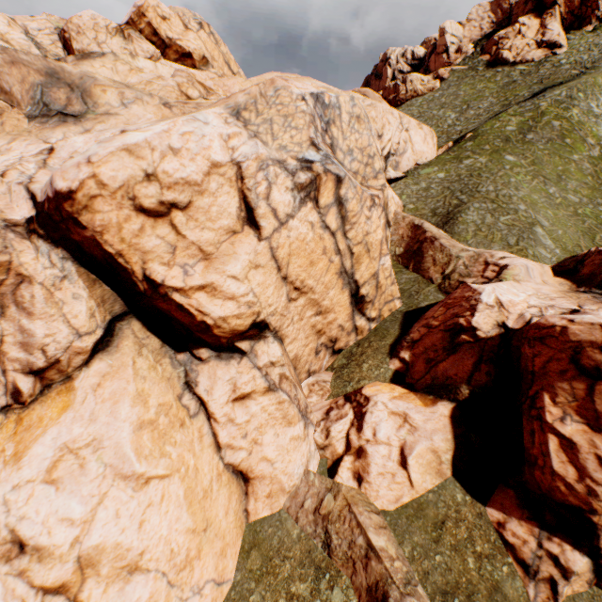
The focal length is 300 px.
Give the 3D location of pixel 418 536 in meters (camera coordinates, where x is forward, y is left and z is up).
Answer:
(11.65, -4.53, -9.12)

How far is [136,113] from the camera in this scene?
698 inches

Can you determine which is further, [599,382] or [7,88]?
[7,88]

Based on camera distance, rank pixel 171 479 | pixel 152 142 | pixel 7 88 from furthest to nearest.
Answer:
pixel 7 88, pixel 171 479, pixel 152 142

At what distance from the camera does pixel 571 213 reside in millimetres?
26562

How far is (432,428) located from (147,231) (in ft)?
49.6

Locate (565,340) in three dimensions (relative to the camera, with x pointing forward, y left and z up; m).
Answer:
(11.80, -10.38, -1.53)

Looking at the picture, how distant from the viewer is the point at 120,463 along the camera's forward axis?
10711 millimetres

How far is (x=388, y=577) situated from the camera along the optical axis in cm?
1031

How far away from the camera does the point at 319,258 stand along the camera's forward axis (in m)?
15.4

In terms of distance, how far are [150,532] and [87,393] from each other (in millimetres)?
5448

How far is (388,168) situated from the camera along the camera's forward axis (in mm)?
34188

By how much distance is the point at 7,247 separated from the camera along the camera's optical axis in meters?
11.0

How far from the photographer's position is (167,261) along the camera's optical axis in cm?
1186

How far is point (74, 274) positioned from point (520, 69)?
3144 inches

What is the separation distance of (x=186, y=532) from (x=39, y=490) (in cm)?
502

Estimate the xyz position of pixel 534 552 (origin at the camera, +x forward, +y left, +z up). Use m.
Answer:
(10.48, -8.14, -8.76)

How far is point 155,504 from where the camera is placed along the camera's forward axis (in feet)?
34.6

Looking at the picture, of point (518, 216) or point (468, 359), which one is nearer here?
point (468, 359)

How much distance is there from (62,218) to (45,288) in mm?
2763

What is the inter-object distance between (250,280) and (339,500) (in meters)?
9.96

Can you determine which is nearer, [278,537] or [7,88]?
[278,537]

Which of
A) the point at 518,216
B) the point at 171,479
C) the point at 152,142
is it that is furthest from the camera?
the point at 518,216
